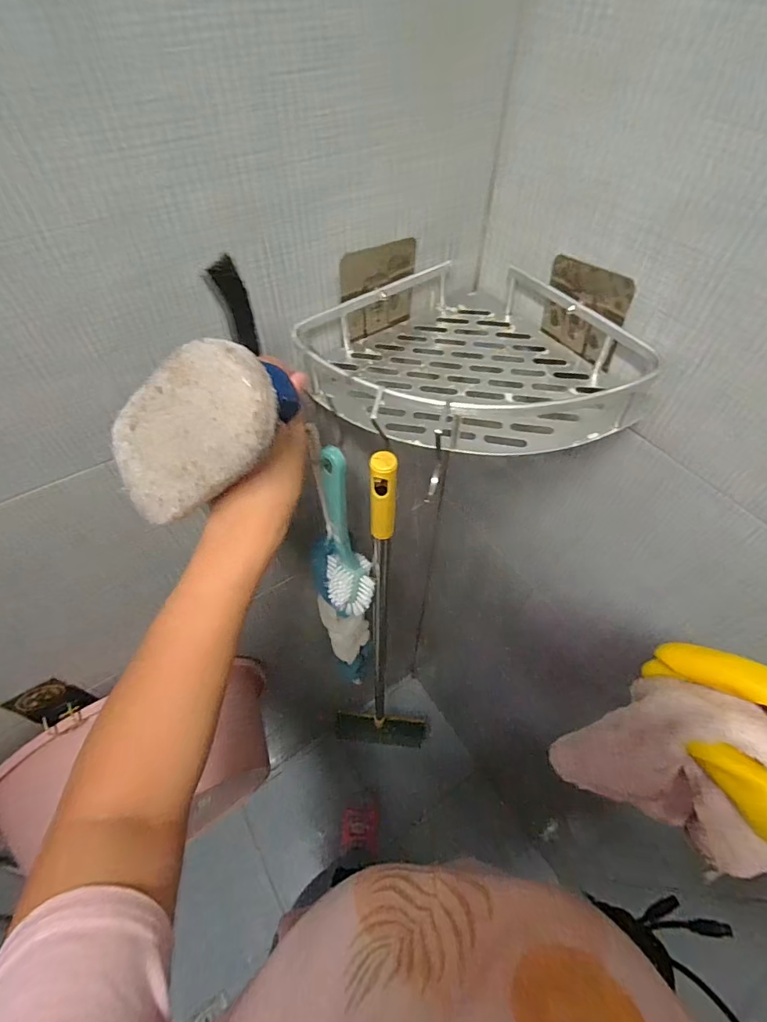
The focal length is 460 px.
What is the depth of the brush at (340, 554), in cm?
42.9
